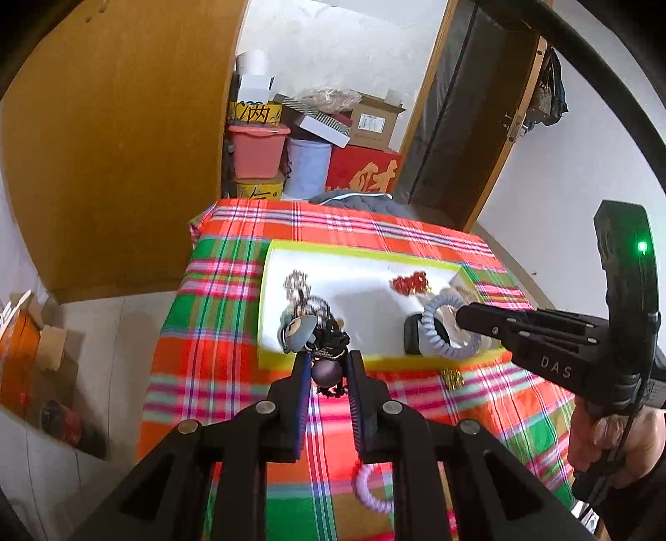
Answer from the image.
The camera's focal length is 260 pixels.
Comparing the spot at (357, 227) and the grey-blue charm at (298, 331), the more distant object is the spot at (357, 227).
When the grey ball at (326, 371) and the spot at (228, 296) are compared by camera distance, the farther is the spot at (228, 296).
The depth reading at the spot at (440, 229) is 50 cm.
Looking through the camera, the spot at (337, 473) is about 16 cm away.
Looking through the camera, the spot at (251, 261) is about 30 cm away.
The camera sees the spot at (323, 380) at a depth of 11 cm.
